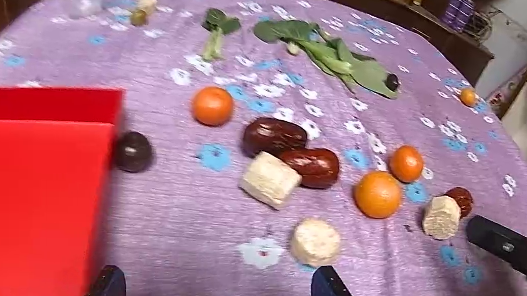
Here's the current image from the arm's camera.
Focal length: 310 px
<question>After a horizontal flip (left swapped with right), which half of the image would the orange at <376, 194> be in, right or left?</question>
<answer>left</answer>
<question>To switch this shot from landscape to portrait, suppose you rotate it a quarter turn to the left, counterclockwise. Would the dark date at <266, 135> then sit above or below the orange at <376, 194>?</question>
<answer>below</answer>
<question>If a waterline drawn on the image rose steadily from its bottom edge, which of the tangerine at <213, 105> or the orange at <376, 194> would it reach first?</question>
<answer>the orange</answer>
